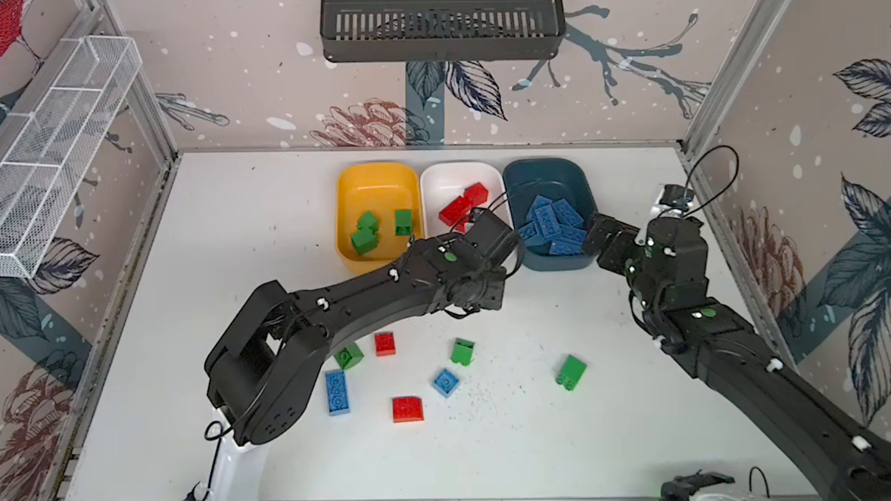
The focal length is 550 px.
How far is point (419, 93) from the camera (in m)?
1.182
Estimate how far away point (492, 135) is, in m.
1.258
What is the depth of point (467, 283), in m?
0.650
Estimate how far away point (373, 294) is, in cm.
56.7
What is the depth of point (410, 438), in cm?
84.1
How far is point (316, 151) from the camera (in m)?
1.274
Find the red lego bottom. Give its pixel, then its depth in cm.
(406, 408), 84.9 cm
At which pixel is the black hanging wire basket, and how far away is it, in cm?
(515, 26), 107.8 cm
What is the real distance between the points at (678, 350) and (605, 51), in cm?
68.2
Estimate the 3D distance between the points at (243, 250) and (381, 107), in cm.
42.2
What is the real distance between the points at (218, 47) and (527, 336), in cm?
79.9
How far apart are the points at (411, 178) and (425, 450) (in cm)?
50.2
